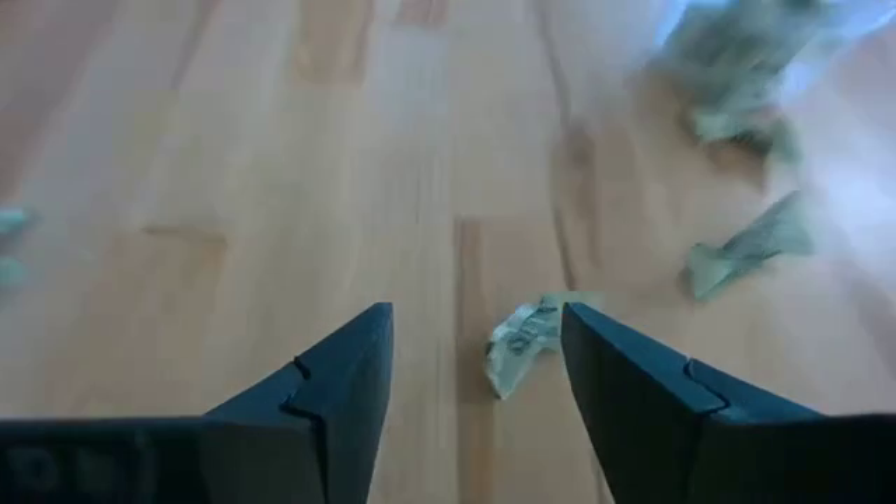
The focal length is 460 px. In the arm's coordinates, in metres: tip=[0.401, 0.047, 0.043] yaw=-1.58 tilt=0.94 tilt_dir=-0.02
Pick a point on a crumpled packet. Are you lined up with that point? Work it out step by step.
Crumpled packet: at (521, 340)
Spot straight below the gripper: (472, 391)
Offset right in the picture ≈ 0.017 m
Offset up in the picture ≈ 0.016 m
Picture right, in the arm's axes = (cos(yaw), sin(yaw)) = (cos(-1.58), sin(-1.58)) = (-0.009, -1.000)
Picture up, in the arm's axes = (-sin(yaw), cos(yaw)) = (1.000, -0.009)
Move = offset right × picture right + offset up × picture up = 0.017 × (-0.009, -1.000) + 0.016 × (1.000, -0.009) = (0.016, -0.017) m
Target = tip + move = (0.401, 0.047) + (0.016, -0.017) = (0.417, 0.030) m
Distance to move = √(0.016² + (-0.017)²) = 0.023 m
Lined up (within 0.02 m)? 0.023 ≥ 0.02, so no
